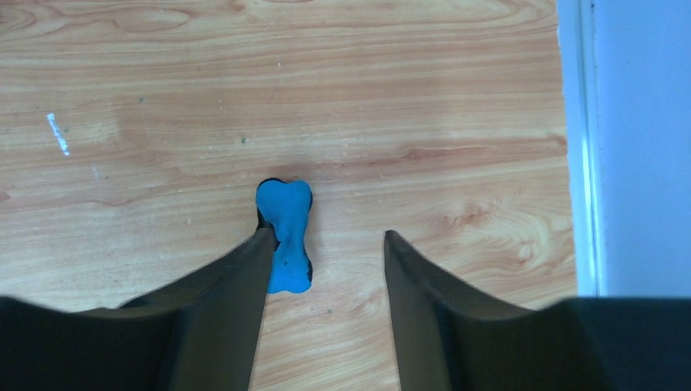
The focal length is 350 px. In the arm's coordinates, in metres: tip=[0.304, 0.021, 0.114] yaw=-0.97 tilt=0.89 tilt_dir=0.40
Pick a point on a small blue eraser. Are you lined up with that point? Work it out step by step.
Small blue eraser: pixel (284, 232)
Going straight down, the gripper lands at: (303, 223)
Error right in the image ~ -0.012 m
Error up in the image ~ -0.007 m
Image right, in the arm's axes = (cos(yaw), sin(yaw)) = (cos(-0.97), sin(-0.97)) = (0.565, -0.825)
Image up, in the arm's axes = (-sin(yaw), cos(yaw)) = (0.825, 0.565)
Move = error right * image right + error up * image up = -0.012 * (0.565, -0.825) + (-0.007) * (0.825, 0.565) = (-0.013, 0.006) m
Target = tip + move = (0.304, 0.021) + (-0.013, 0.006) = (0.291, 0.027) m
Length of the move = sqrt((-0.013)**2 + 0.006**2) = 0.014 m
Lined up (within 0.02 m)? 0.014 < 0.02, so yes
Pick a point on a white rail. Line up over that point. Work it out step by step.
White rail: pixel (583, 147)
Going straight down, the gripper lands at: (303, 223)
Error right in the image ~ 0.277 m
Error up in the image ~ 0.065 m
Image right, in the arm's axes = (cos(yaw), sin(yaw)) = (cos(-0.97), sin(-0.97)) = (0.565, -0.825)
Image up, in the arm's axes = (-sin(yaw), cos(yaw)) = (0.825, 0.565)
Move = error right * image right + error up * image up = 0.277 * (0.565, -0.825) + 0.065 * (0.825, 0.565) = (0.210, -0.192) m
Target = tip + move = (0.304, 0.021) + (0.210, -0.192) = (0.514, -0.171) m
Length of the move = sqrt(0.210**2 + (-0.192)**2) = 0.285 m
Lined up to begin with (within 0.02 m)? 0.285 >= 0.02, so no
